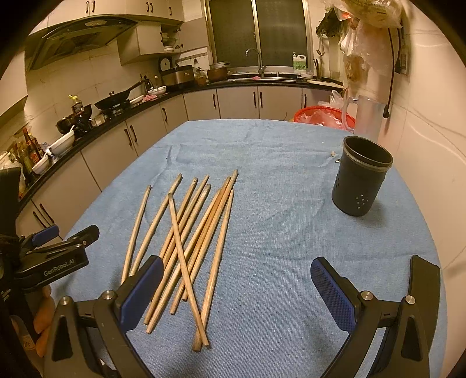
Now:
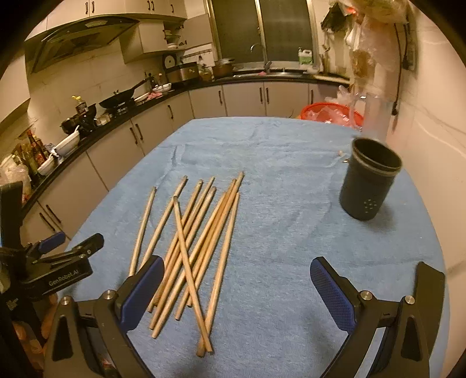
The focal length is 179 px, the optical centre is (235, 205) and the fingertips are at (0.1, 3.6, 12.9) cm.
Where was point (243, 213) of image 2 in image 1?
[237, 209]
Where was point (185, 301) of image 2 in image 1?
[180, 295]
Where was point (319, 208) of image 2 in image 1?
[312, 205]
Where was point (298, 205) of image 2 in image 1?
[291, 202]
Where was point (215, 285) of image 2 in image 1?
[211, 279]
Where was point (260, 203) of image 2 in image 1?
[254, 200]
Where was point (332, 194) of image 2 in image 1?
[325, 192]
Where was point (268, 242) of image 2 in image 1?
[263, 237]
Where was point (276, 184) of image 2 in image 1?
[269, 182]
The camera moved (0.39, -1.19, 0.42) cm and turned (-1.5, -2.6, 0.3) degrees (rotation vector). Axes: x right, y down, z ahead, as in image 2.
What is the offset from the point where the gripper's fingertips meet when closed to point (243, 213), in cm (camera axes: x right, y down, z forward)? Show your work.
Same point in image 1: (237, 209)
Lens distortion: small
Corrected for the turn = (237, 209) rotated by (1.5, 2.6, -0.3) degrees = (245, 204)
Disparity in y = 204 − 213 = -9 px, too small to triangulate
Depth ≈ 25.7 cm
Right of the camera = (x − centre x) × depth ÷ focal length = (243 − 235) × 25.7 ÷ 179 = 1.1 cm
Down from the camera = (y − centre y) × depth ÷ focal length = (213 − 205) × 25.7 ÷ 179 = 1.1 cm
From the fingertips = (right, down, depth) − fingertips = (1.1, 1.1, 25.7) − (0.1, 3.6, 12.9) = (1.0, -2.5, 12.8) cm
Is that point where the fingertips would close? no
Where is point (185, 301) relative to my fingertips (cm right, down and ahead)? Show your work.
Same point in image 1: (180, 295)
Lens distortion: too large to triangulate
Depth ≈ 16.6 cm
Right of the camera ≈ -5.4 cm
Down from the camera ≈ 10.4 cm
From the fingertips = (right, down, depth) − fingertips = (-5.4, 10.4, 16.6) − (0.1, 3.6, 12.9) = (-5.5, 6.8, 3.7) cm
Is that point where the fingertips would close? no
